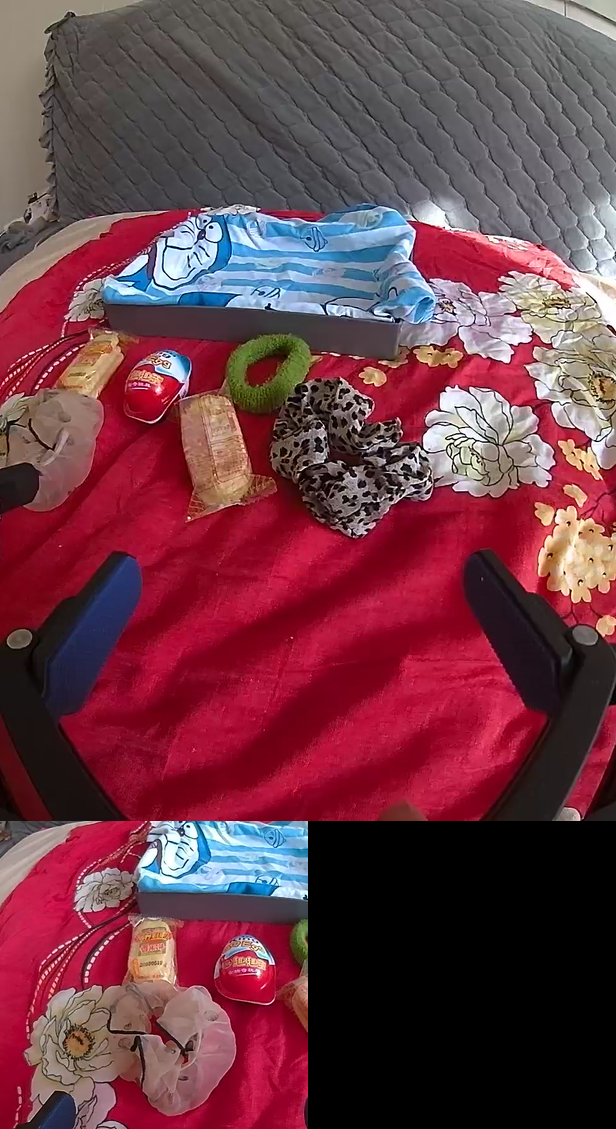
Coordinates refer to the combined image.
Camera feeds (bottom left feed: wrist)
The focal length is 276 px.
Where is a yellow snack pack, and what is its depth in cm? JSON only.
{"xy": [152, 954], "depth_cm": 25.0}
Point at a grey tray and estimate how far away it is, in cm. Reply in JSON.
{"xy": [259, 910], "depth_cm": 27.3}
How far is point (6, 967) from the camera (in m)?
0.28
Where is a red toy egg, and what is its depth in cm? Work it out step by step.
Location: (245, 972)
Edges: (215, 963), (276, 973)
Size in pixels = √((276 − 215)² + (973 − 963)²) = 62 px
Real size ≈ 5.2 cm
Distance from the camera = focal length × real size ÷ size in pixels = 276 × 5.2 ÷ 62 = 23.1 cm
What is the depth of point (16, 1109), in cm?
19.3
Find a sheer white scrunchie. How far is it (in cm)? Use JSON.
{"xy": [172, 1041], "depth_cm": 17.8}
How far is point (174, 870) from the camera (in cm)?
31.9
